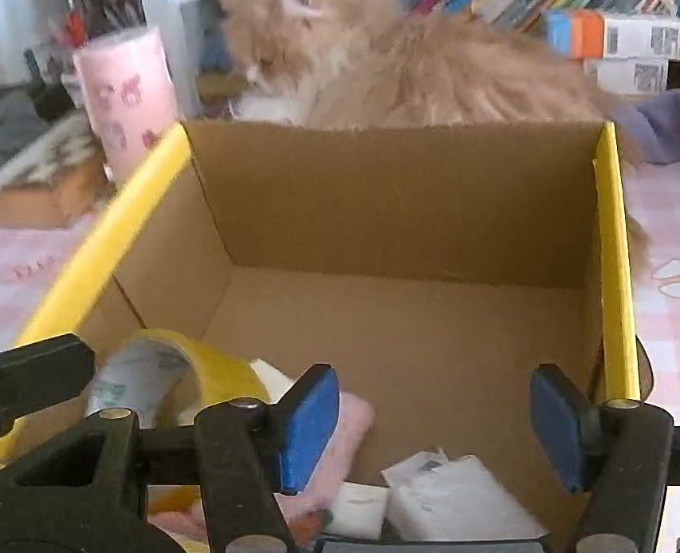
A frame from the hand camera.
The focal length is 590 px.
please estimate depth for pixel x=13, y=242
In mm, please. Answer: 560 millimeters.
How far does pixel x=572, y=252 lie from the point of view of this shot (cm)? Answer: 31.5 centimeters.
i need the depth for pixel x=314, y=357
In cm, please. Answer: 34.6 centimeters.
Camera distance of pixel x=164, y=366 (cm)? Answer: 25.5 centimeters.
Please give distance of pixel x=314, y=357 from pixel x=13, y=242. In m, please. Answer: 0.400 meters.
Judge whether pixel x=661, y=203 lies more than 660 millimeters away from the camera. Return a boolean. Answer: False
